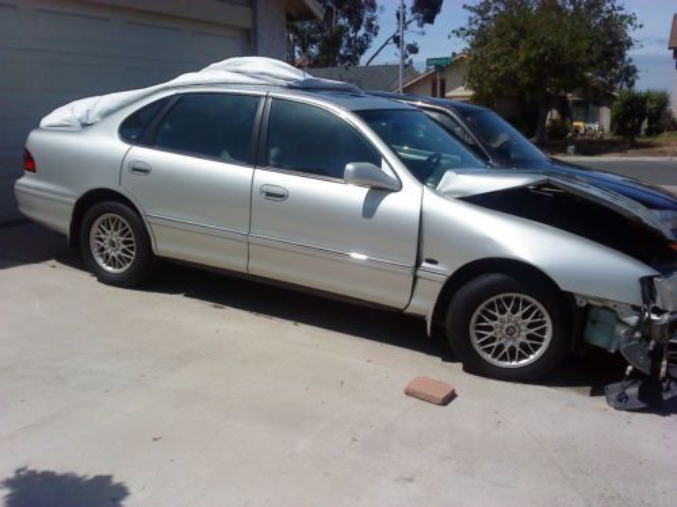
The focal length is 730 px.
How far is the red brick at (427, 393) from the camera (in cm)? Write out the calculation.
Edge pixels: (407, 383), (455, 398)
True size: about 28.3 cm
Size in pixels = sqrt((455 - 407)^2 + (398 - 383)^2) = 50 px
Distance = focal length * true size / size in pixels = 730 * 28.3 / 50 = 413.2 cm
